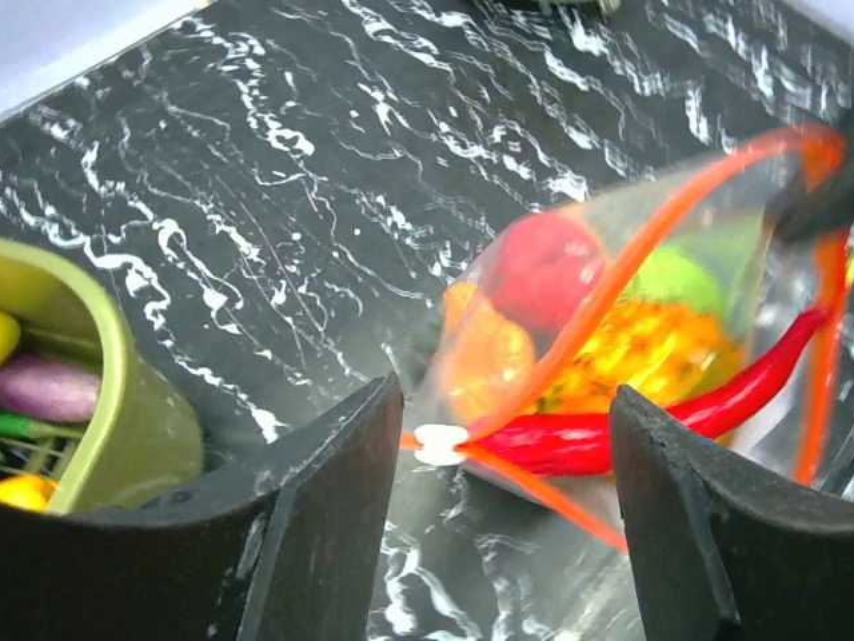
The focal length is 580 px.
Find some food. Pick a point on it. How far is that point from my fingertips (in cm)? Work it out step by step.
Where the fingertips would meet: pixel (502, 399), depth ≈ 14.9 cm
Food: pixel (43, 387), depth ≈ 34.4 cm
Forward = object depth - fingertip depth = 34.4 - 14.9 = 19.5 cm
Right of the fingertips ≈ -28.0 cm
Down from the fingertips ≈ 1.9 cm
Straight-line distance = √(forward² + right² + down²) = √(19.5² + (-28.0)² + 1.9²) = 34.2 cm
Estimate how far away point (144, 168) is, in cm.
47.7
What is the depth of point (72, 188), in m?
0.462
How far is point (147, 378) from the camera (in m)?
0.308
